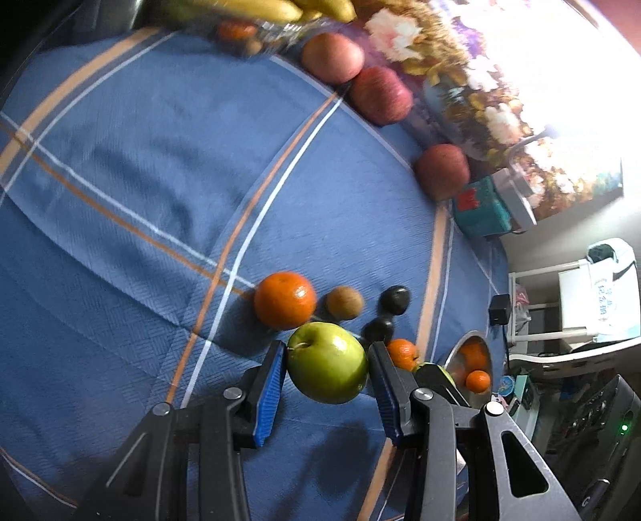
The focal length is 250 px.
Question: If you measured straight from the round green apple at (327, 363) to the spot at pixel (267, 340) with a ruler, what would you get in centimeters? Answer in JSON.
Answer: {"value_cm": 6.6}

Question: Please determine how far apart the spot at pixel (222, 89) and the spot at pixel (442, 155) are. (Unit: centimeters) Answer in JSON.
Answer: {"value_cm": 26.0}

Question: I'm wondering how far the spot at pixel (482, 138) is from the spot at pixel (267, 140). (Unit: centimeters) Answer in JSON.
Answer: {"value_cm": 33.0}

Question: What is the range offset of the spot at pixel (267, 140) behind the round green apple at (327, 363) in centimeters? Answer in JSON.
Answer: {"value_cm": 7.0}

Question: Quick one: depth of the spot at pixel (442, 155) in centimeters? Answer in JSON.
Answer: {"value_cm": 25.6}

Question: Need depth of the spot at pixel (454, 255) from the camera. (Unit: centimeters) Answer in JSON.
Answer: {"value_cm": 32.7}

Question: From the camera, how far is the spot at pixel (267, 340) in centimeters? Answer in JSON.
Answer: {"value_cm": 15.5}

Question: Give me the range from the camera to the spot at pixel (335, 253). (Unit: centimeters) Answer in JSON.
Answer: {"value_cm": 19.7}

